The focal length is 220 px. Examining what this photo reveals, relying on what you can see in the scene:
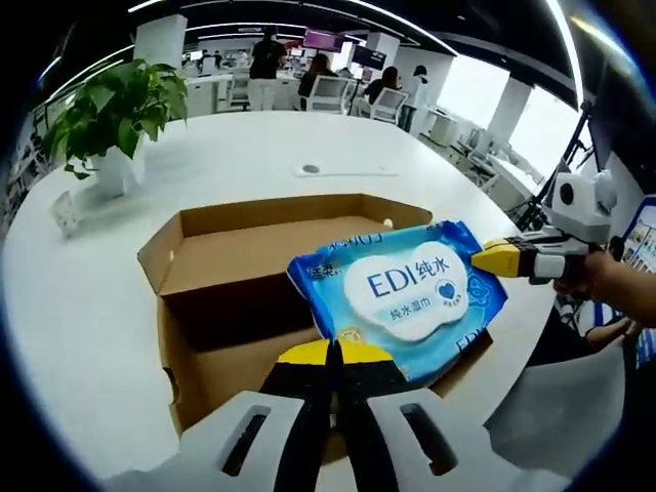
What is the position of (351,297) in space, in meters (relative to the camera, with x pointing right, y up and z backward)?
(0.010, -0.036, -0.141)

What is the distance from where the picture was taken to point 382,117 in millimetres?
2761

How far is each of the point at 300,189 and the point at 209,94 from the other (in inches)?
112.35

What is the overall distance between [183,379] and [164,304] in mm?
65

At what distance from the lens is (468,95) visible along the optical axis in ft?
11.461

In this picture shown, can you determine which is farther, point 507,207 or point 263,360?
point 507,207

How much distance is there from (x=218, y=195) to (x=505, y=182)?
2.775 metres

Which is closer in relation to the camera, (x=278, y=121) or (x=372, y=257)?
(x=372, y=257)

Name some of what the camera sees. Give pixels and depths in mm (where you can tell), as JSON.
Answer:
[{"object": "open brown cardboard shoe box", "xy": [220, 241], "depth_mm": 246}, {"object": "big white round table", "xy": [256, 144], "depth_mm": 540}, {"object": "potted plant", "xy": [113, 113]}]

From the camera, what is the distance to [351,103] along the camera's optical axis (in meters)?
2.958

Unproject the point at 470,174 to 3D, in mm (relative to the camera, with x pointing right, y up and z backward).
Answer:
(2352, 1198, -3101)

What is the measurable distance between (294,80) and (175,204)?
2879mm

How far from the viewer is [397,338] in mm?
125

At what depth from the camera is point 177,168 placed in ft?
1.308

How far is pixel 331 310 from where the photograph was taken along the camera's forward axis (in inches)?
5.37

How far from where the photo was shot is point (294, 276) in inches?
5.62

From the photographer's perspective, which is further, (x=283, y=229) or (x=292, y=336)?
(x=283, y=229)

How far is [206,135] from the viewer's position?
0.542m
